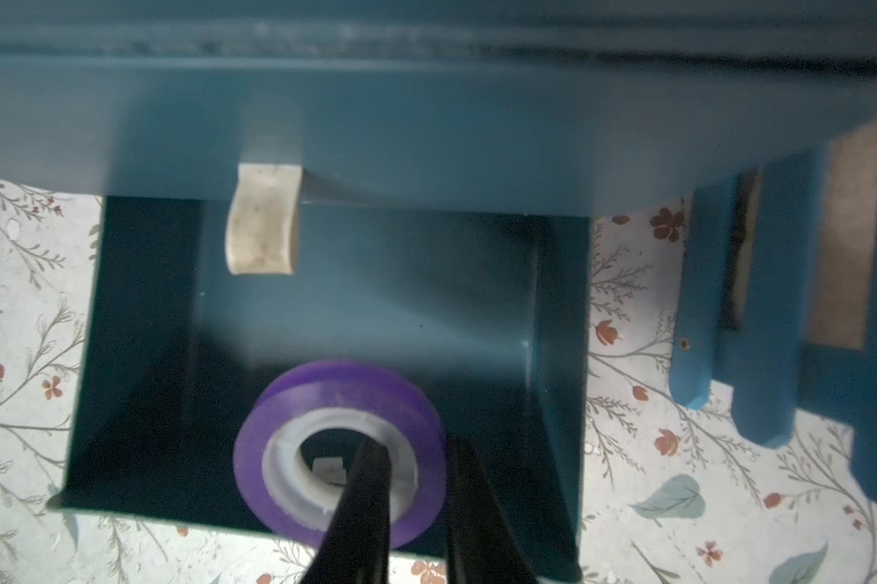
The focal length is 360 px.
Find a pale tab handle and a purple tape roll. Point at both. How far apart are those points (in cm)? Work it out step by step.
Pale tab handle: pixel (261, 241), depth ≈ 7.5 cm
Purple tape roll: pixel (326, 394), depth ≈ 9.1 cm
Difference in the image plane ≈ 3.7 cm
Depth difference = 9.1 - 7.5 = 1.6 cm
Total distance = √(difference in the image plane² + depth difference²) = √(3.7² + 1.6²) = 4.0 cm
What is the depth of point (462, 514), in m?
0.062
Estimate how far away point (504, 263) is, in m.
0.186
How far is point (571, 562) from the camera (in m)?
0.118
